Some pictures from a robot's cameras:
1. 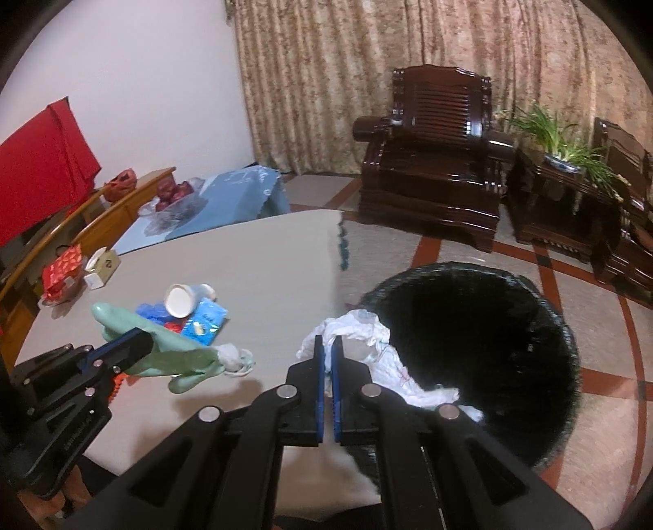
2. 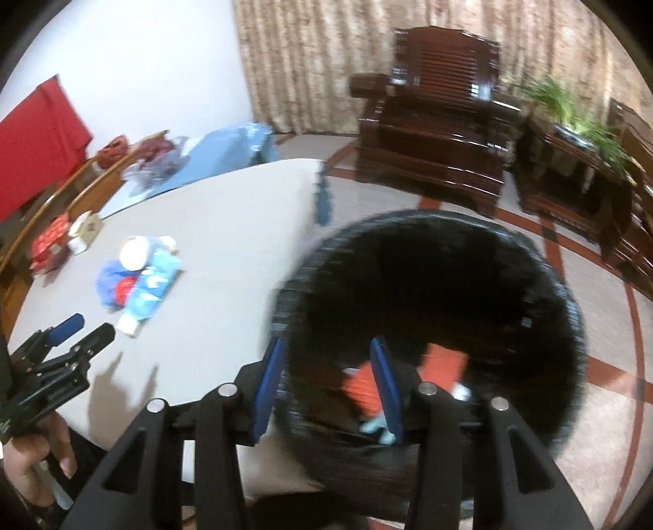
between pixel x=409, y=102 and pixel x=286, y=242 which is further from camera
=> Pixel x=409, y=102
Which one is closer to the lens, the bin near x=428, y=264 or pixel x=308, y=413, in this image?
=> Pixel x=308, y=413
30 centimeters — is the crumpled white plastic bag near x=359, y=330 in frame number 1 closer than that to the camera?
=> Yep
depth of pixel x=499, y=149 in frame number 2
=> 82.7 centimeters
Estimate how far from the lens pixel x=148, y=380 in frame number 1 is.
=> 30.4 centimeters
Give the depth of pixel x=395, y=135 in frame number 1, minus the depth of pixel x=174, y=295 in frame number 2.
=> 116.1 centimeters
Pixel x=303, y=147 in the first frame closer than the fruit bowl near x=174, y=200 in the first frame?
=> Nope
